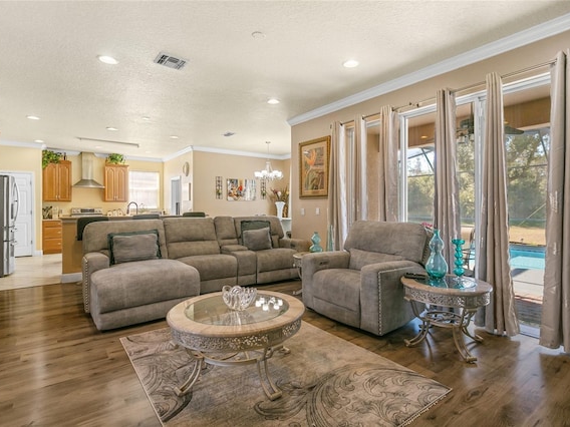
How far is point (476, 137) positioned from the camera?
328 centimetres

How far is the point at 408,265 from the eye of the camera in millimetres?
3026

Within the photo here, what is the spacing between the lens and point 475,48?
3.13 m

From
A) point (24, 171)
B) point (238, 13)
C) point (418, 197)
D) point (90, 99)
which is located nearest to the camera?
point (238, 13)

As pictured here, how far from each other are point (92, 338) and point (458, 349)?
3.15 metres

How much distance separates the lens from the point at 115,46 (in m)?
3.10

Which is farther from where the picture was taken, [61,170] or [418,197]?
[61,170]

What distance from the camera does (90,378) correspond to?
222 cm

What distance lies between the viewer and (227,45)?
3.08m

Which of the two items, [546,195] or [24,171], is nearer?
[546,195]

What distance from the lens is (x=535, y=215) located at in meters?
2.98

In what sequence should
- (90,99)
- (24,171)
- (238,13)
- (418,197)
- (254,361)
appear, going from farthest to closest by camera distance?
(24,171) > (90,99) > (418,197) > (238,13) > (254,361)

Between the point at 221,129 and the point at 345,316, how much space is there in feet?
15.5

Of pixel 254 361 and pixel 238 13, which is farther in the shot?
pixel 238 13

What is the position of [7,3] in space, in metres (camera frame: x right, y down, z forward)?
(-2.11, -1.60, 2.44)

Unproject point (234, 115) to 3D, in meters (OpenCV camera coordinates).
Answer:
(-0.87, -1.69, 5.48)

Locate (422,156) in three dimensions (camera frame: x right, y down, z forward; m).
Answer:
(1.71, -0.70, 3.90)

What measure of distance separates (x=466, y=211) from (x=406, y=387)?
2.14m

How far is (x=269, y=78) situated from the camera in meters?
3.89

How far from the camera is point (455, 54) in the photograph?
3272mm

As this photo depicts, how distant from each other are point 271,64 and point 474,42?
202 cm

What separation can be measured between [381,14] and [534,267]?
277cm

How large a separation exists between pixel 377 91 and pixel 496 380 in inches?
136
